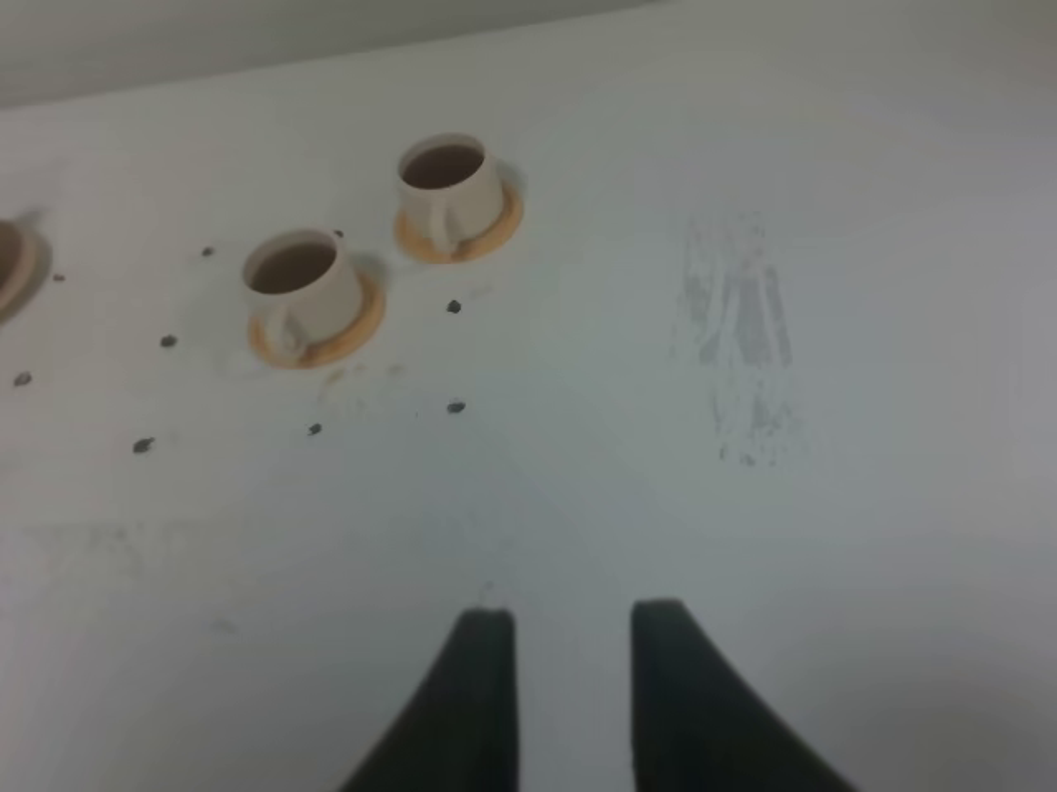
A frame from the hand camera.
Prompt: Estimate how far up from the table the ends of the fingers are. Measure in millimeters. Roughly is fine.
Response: 249 millimetres

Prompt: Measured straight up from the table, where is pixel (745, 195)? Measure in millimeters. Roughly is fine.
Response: 0 millimetres

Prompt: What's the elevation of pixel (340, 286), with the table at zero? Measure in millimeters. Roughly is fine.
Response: 30 millimetres

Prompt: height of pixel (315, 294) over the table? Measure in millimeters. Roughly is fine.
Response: 38 millimetres

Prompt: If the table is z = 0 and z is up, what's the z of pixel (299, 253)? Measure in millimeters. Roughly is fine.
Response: 36 millimetres

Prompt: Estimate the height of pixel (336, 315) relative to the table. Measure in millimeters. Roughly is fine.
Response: 19 millimetres

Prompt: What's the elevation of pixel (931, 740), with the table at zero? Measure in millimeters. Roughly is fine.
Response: 0 millimetres

